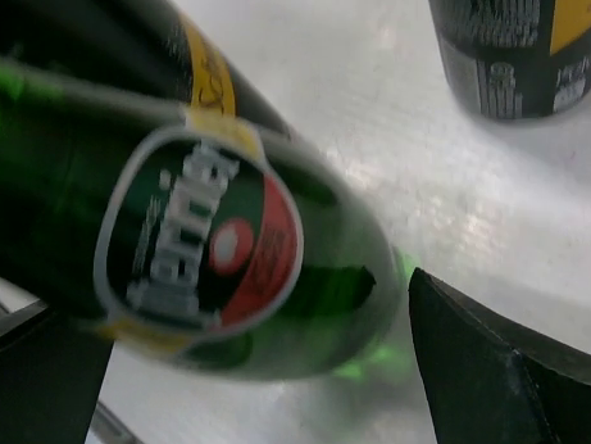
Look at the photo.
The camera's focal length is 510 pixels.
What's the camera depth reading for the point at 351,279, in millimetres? Around 133 millimetres
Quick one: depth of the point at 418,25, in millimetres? Around 217 millimetres
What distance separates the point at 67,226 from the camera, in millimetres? Around 75 millimetres
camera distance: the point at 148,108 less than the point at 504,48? Yes
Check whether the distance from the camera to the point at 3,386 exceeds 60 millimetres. Yes
